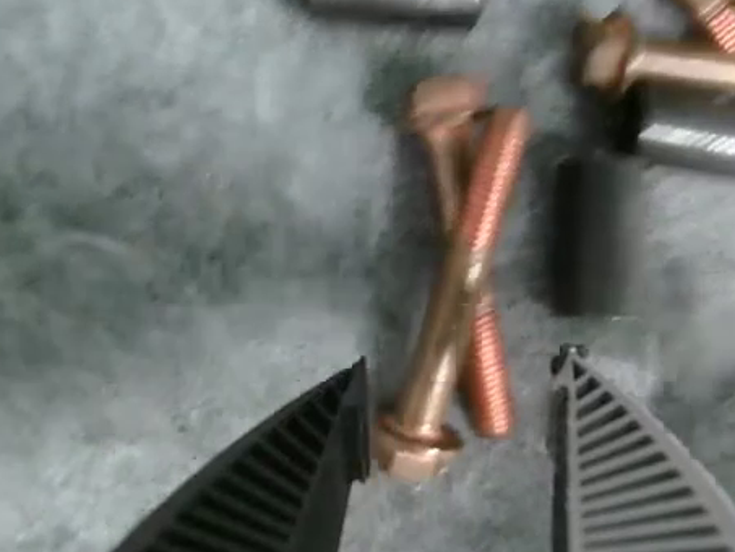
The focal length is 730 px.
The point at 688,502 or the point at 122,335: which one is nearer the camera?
the point at 688,502

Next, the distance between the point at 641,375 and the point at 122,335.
approximately 11.0 centimetres

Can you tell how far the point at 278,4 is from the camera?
approximately 14.9 centimetres

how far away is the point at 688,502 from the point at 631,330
approximately 7.7 centimetres

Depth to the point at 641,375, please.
approximately 16.1 centimetres

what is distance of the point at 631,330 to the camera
approximately 16.1 centimetres

